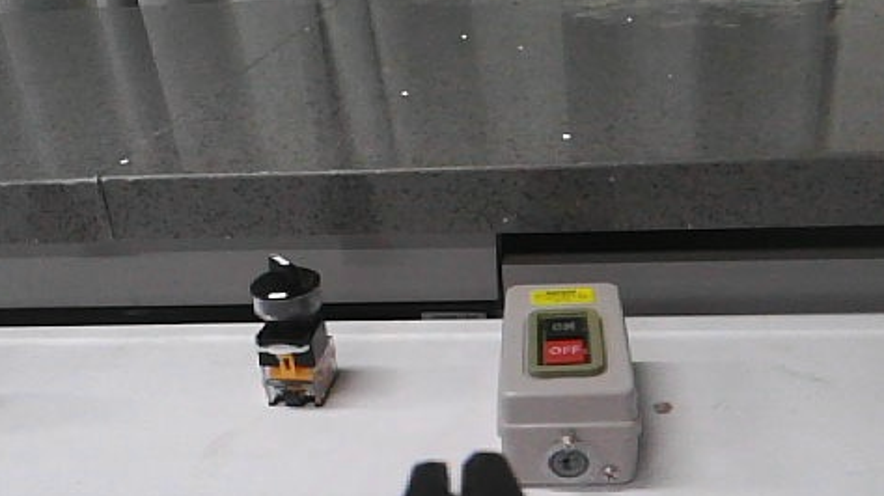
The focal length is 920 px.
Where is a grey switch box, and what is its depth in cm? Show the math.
Pixel: (566, 377)
Endpoints: (500, 385), (635, 385)
Size in the image = 635 - 500 = 135 px
Actual size: about 5.5 cm
Distance from the camera = focal length * actual size / size in the image = 920 * 5.5 / 135 = 37.5 cm
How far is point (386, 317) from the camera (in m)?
0.555
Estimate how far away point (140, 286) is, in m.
0.561
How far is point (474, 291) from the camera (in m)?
0.543
